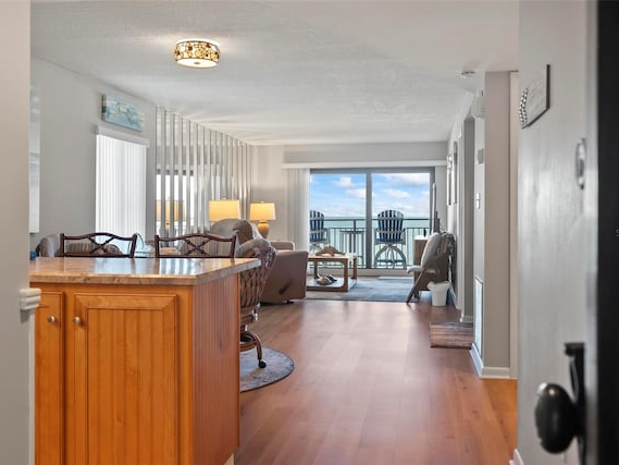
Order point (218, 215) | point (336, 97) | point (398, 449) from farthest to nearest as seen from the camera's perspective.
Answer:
point (218, 215)
point (336, 97)
point (398, 449)

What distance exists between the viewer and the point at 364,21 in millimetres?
3259

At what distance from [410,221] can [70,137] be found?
7857mm

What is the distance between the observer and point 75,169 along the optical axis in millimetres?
5682

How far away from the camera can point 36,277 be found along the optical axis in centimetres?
223

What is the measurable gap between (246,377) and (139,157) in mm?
3666

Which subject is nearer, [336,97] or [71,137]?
[71,137]

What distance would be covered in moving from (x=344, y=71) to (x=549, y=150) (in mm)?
3995

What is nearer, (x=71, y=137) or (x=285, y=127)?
(x=71, y=137)

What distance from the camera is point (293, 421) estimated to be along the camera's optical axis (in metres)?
3.25

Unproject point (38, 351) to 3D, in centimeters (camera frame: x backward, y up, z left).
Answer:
(-224, -44, 100)

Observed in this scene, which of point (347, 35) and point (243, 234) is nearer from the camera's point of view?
point (347, 35)

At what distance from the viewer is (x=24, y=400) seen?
154cm

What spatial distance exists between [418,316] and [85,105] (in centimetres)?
410

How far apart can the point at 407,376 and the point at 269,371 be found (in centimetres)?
96

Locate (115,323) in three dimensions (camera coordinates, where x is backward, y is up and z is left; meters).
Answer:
(-2.21, -0.33, 0.70)

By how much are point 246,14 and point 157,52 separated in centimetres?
130

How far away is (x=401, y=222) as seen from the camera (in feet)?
39.4

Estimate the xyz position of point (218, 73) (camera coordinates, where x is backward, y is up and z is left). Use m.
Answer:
(-5.75, 1.50, 0.87)

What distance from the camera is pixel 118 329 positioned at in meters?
2.21

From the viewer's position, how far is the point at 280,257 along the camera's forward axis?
7405 millimetres

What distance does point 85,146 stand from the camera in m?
5.82

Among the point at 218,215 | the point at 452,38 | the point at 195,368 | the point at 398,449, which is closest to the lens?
the point at 195,368
